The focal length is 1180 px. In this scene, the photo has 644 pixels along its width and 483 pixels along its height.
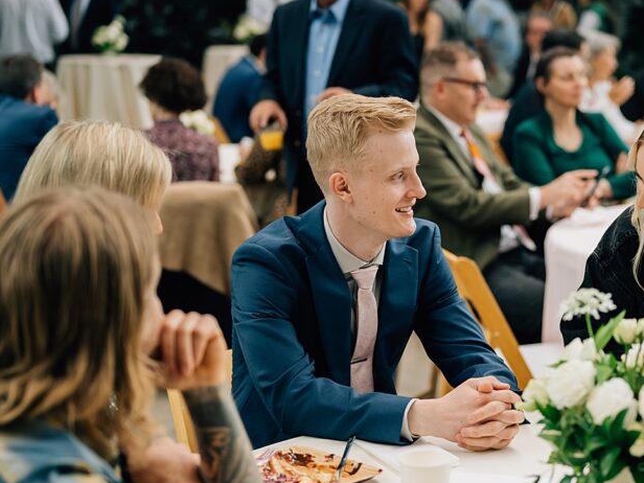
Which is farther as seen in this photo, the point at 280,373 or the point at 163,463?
the point at 280,373

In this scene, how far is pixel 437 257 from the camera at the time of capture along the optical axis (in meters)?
2.51

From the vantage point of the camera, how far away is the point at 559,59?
5.06 m

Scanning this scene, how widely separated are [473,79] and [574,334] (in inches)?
84.5

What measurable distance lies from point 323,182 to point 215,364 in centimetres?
104

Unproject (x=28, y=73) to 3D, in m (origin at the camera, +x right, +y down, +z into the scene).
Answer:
(-1.28, -0.73, 5.27)

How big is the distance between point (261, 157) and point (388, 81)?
0.65 meters

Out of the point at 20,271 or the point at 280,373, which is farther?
the point at 280,373

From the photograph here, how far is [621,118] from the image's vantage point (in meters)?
7.76

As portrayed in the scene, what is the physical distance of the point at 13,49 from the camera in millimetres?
10899

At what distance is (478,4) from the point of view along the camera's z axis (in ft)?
38.3

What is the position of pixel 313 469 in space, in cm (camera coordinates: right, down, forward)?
(-1, 37, 191)

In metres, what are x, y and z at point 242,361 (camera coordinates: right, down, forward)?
(-0.16, 0.24, 2.40)

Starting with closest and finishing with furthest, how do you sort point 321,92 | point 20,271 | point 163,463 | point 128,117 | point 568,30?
point 20,271
point 163,463
point 321,92
point 568,30
point 128,117

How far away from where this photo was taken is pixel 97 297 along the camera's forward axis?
4.10 feet

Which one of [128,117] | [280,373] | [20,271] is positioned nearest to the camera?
[20,271]

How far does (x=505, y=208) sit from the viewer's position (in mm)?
4291

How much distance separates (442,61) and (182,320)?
322 centimetres

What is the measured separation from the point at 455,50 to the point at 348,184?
2342 mm

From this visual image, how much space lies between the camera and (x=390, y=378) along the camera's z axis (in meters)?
2.48

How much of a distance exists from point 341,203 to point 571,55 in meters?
3.00

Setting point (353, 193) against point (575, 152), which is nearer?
point (353, 193)

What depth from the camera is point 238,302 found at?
2.30 m
